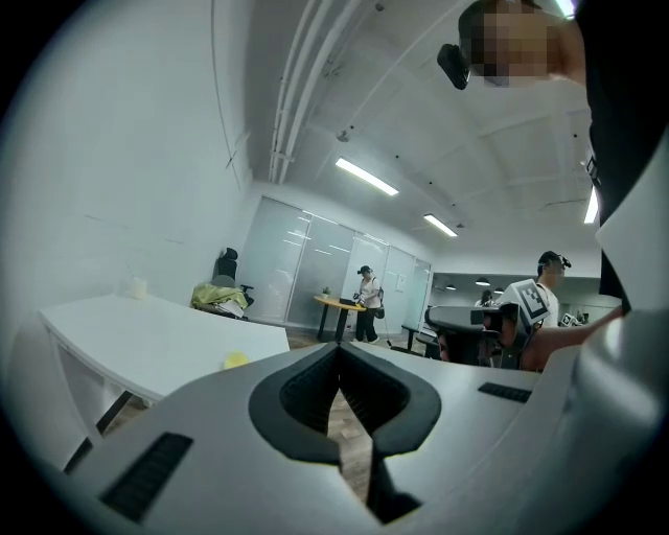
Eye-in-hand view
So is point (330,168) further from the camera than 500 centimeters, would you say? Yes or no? No.
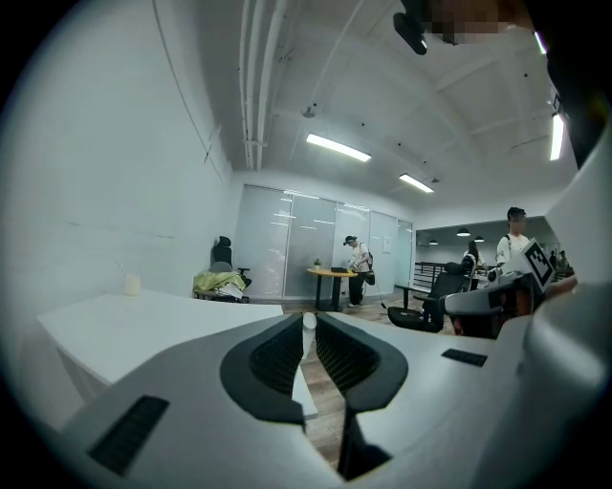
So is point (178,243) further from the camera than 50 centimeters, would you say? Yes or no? Yes.
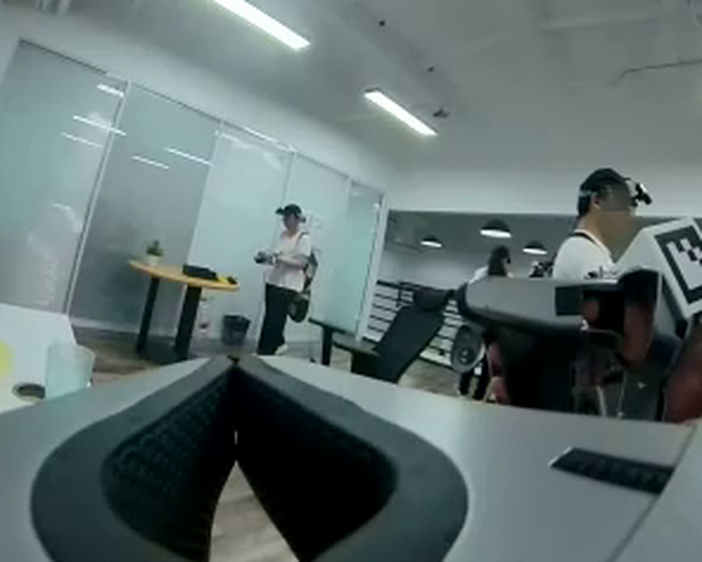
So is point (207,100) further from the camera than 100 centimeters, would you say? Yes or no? Yes.
